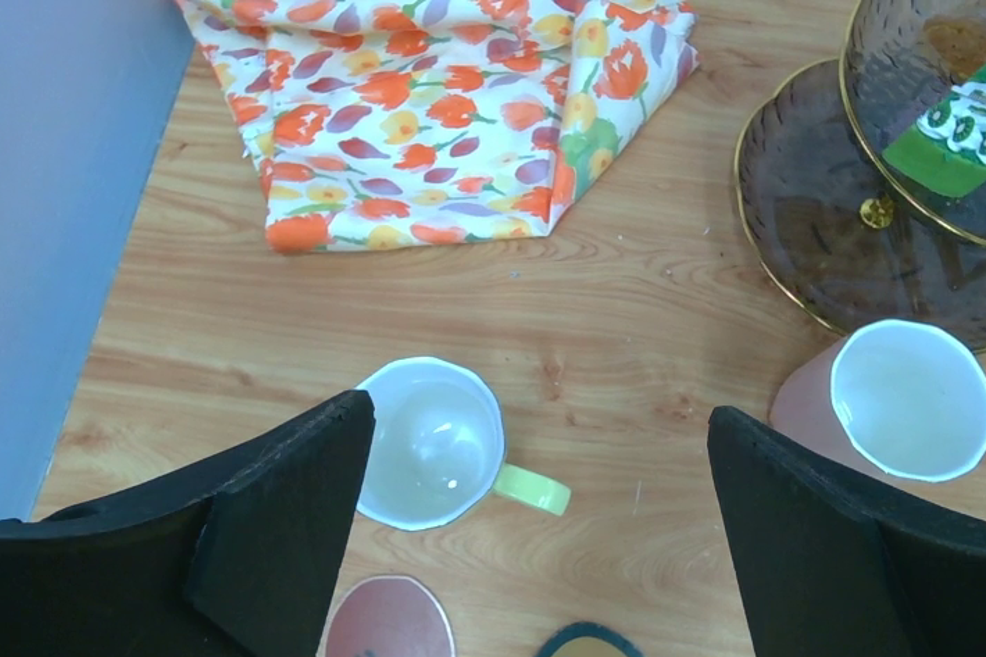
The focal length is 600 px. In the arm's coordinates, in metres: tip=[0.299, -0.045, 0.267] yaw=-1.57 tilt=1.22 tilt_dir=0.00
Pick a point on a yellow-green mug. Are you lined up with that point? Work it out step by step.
Yellow-green mug: at (435, 471)
Where the gripper would land if lowered vertically: (537, 482)
Gap right in the picture ≈ -0.066 m
Gap up in the picture ≈ 0.016 m
Picture right, in the arm's axes = (cos(yaw), sin(yaw)) = (cos(-1.57), sin(-1.57)) = (0.001, -1.000)
Picture up, in the arm's axes = (-sin(yaw), cos(yaw)) = (1.000, 0.001)
Move = gap right · picture right + gap up · picture up = -0.066 · (0.001, -1.000) + 0.016 · (1.000, 0.001) = (0.016, 0.066) m
Goal = tip + move = (0.299, -0.045) + (0.016, 0.066) = (0.315, 0.021) m
Distance to move = √(0.016² + 0.066²) = 0.068 m
Lined up (within 0.02 m)? 0.068 ≥ 0.02, so no
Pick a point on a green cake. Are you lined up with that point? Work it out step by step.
Green cake: at (950, 152)
Where the gripper would land if lowered vertically: (537, 482)
Gap right in the picture ≈ 0.204 m
Gap up in the picture ≈ 0.161 m
Picture right, in the arm's axes = (cos(yaw), sin(yaw)) = (cos(-1.57), sin(-1.57)) = (0.001, -1.000)
Picture up, in the arm's axes = (-sin(yaw), cos(yaw)) = (1.000, 0.001)
Move = gap right · picture right + gap up · picture up = 0.204 · (0.001, -1.000) + 0.161 · (1.000, 0.001) = (0.161, -0.204) m
Goal = tip + move = (0.299, -0.045) + (0.161, -0.204) = (0.460, -0.249) m
Distance to move = √(0.161² + (-0.204)²) = 0.260 m
Lined up (within 0.02 m)? 0.260 ≥ 0.02, so no
